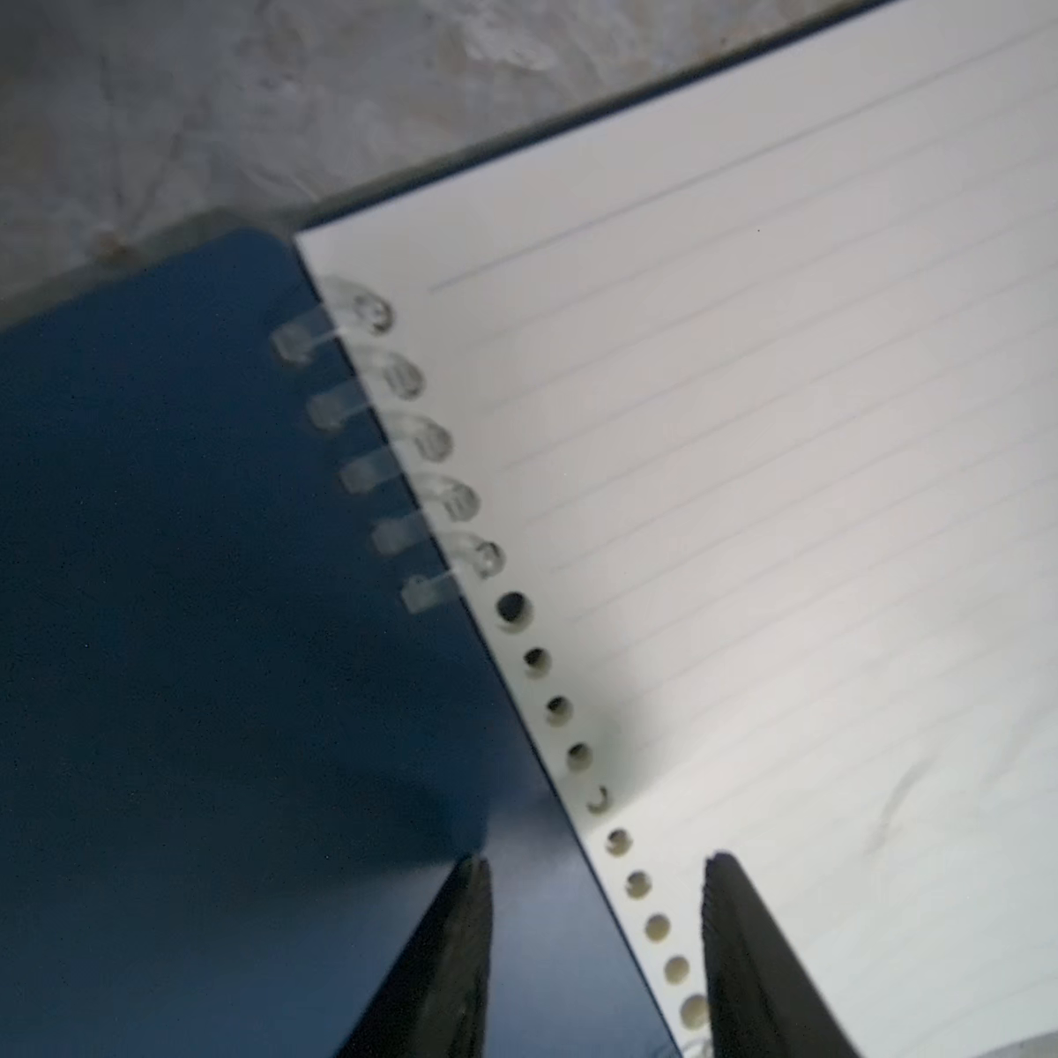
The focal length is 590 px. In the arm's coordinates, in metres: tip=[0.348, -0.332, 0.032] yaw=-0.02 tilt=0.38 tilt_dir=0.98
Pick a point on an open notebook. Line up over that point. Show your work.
Open notebook: at (80, 642)
Going straight down, the gripper lands at: (572, 793)
Offset right in the image: about -0.080 m
Offset up in the image: about 0.035 m
Image right, in the arm's axes = (cos(yaw), sin(yaw)) = (cos(-0.02), sin(-0.02)) = (1.000, -0.020)
Image up, in the arm's axes = (-sin(yaw), cos(yaw)) = (0.020, 1.000)
Move = offset right * image right + offset up * image up = -0.080 * (1.000, -0.020) + 0.035 * (0.020, 1.000) = (-0.079, 0.037) m
New position = tip + move = (0.348, -0.332) + (-0.079, 0.037) = (0.269, -0.295) m
Distance to move = sqrt((-0.079)^2 + 0.037^2) = 0.087 m
Lined up before moving (within 0.02 m)? 0.087 >= 0.02, so no
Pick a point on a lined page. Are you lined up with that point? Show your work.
Lined page: at (859, 459)
Going straight down, the gripper lands at: (572, 793)
Offset right in the image: about 0.057 m
Offset up in the image: about 0.061 m
Image right, in the arm's axes = (cos(yaw), sin(yaw)) = (cos(-0.02), sin(-0.02)) = (1.000, -0.020)
Image up, in the arm's axes = (-sin(yaw), cos(yaw)) = (0.020, 1.000)
Move = offset right * image right + offset up * image up = 0.057 * (1.000, -0.020) + 0.061 * (0.020, 1.000) = (0.058, 0.060) m
New position = tip + move = (0.348, -0.332) + (0.058, 0.060) = (0.406, -0.272) m
Distance to move = sqrt(0.058^2 + 0.060^2) = 0.083 m
Lined up (within 0.02 m)? 0.083 >= 0.02, so no
